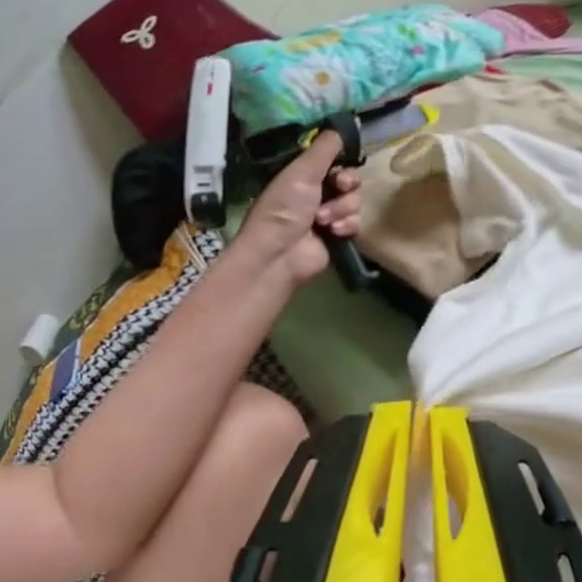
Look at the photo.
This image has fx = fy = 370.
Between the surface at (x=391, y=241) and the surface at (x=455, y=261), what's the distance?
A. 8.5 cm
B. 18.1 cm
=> A.
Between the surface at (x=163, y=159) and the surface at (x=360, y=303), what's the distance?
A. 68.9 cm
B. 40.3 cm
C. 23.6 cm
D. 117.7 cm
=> A.
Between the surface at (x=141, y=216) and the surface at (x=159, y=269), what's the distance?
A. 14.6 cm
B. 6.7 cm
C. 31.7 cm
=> A.
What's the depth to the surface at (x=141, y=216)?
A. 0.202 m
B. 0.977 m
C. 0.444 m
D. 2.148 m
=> B.
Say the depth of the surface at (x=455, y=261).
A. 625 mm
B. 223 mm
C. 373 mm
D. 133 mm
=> C.
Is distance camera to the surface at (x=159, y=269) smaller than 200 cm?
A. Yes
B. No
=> A.
